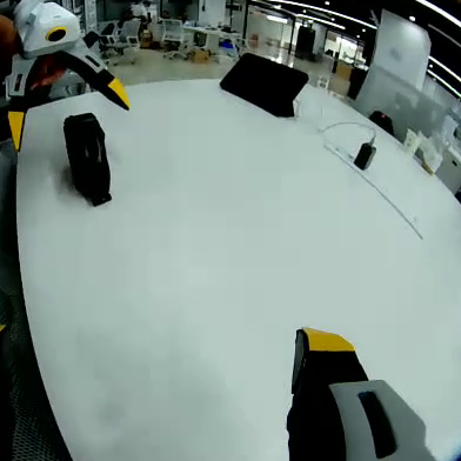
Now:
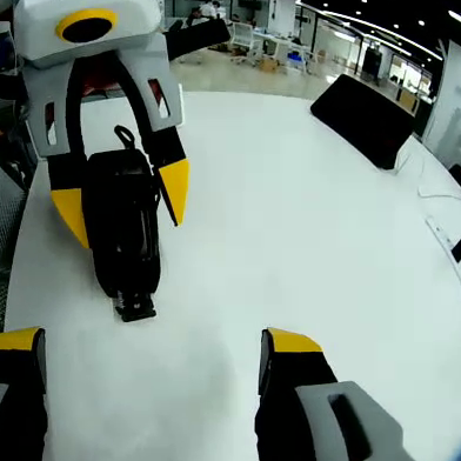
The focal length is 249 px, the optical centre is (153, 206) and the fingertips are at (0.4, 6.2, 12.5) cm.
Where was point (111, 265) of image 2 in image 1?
[84, 171]
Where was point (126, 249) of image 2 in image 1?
[90, 154]
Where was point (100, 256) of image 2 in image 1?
[74, 161]
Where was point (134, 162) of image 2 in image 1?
[92, 116]
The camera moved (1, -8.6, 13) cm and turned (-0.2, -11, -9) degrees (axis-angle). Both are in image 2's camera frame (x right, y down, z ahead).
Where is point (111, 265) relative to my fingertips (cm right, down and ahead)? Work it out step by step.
In image 1: (84, 171)
Lens distortion: small
Corrected for the turn = (84, 171) rotated by (0.2, 11, 9) degrees = (139, 165)
Disparity in y = 165 - 265 = -100 px
Pixels from centre = 165 - 206 = -41 px
Depth = (focal length * move down - pixels from centre * move ahead) / disparity = (249 * (-8.6) - (-41) * 13) / (-100) = (-2141.4 - (-533)) / (-100) = -1608.4 / (-100) = 16.1 cm
Right of the camera = (x - centre x) * depth / focal length = (111 - 153) * 16.1 / 249 = -2.7 cm
Down from the camera = (y - centre y) * depth / focal length = (265 - 206) * 16.1 / 249 = 3.8 cm
From the fingertips = (right, down, depth) - fingertips = (-2.7, 3.8, 16.1) - (0.4, 6.2, 12.5) = (-3.1, -2.4, 3.6) cm
Would closing now pinch that exact spot? no
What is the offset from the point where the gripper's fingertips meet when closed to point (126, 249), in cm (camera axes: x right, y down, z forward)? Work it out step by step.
In image 1: (90, 154)
Lens distortion: small
Corrected for the turn = (90, 154) rotated by (0.2, 11, 9) degrees = (148, 149)
Disparity in y = 149 - 249 = -100 px
Pixels from centre = 149 - 206 = -57 px
Depth = (focal length * move down - pixels from centre * move ahead) / disparity = (249 * (-8.6) - (-57) * 13) / (-100) = (-2141.4 - (-741)) / (-100) = -1400.4 / (-100) = 14.0 cm
Right of the camera = (x - centre x) * depth / focal length = (126 - 153) * 14.0 / 249 = -1.5 cm
Down from the camera = (y - centre y) * depth / focal length = (249 - 206) * 14.0 / 249 = 2.4 cm
From the fingertips = (right, down, depth) - fingertips = (-1.5, 2.4, 14.0) - (0.4, 6.2, 12.5) = (-1.9, -3.8, 1.5) cm
Would closing now pinch that exact spot? no
